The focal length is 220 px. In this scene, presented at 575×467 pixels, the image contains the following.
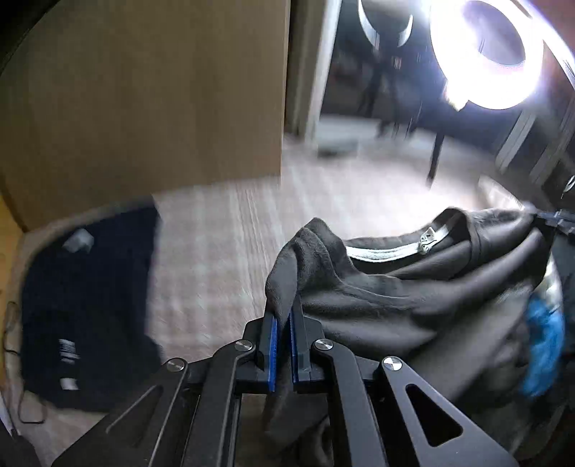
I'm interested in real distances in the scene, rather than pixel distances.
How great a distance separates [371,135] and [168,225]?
0.456m

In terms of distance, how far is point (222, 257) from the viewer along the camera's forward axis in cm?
25.1

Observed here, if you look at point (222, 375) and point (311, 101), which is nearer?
point (222, 375)

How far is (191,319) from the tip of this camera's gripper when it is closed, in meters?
0.131

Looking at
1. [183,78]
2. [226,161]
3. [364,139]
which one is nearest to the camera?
[183,78]

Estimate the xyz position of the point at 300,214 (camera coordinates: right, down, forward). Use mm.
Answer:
(22, -35, 296)

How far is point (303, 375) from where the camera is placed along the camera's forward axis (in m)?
0.063

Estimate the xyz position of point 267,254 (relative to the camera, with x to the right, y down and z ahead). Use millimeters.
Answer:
(-19, 15, 259)

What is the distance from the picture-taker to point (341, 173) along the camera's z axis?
1.179 feet

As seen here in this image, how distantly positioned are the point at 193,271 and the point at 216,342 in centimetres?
8.5

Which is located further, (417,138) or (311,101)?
(417,138)

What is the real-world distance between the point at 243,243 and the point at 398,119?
465 millimetres

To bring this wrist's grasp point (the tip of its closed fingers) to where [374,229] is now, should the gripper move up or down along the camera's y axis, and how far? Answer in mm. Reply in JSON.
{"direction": "up", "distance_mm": 51}

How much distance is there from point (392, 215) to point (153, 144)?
361 mm

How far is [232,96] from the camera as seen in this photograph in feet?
0.715

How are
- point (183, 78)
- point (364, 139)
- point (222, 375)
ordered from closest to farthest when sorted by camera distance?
point (222, 375) < point (183, 78) < point (364, 139)

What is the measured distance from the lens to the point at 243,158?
0.282 metres

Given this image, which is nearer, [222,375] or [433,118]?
[222,375]

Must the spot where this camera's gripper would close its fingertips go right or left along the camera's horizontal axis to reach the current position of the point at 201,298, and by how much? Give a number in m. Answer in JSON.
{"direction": "left", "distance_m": 0.089}

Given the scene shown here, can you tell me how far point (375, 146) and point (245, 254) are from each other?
382 millimetres

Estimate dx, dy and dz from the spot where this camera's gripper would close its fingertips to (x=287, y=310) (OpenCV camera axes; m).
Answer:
(0.002, -0.002, -0.029)

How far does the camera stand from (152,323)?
0.643 feet

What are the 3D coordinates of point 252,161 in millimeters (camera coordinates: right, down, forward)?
(-44, -109, 290)

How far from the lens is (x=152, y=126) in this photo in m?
0.214

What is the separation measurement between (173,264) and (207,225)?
0.069 meters

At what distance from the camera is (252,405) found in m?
0.165

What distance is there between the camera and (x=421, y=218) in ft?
1.055
